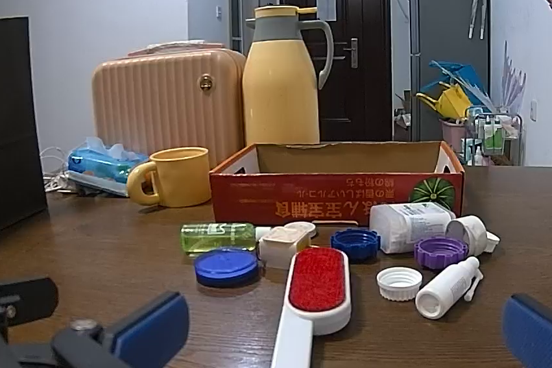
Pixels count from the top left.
1. If the robot grabbed the yellow thermos jug when it meant to grab the yellow mug, did it err to the right or left?
right
2. Which would survive longer if the image were gradually cropped from the right: the yellow mug or the yellow thermos jug?
the yellow mug
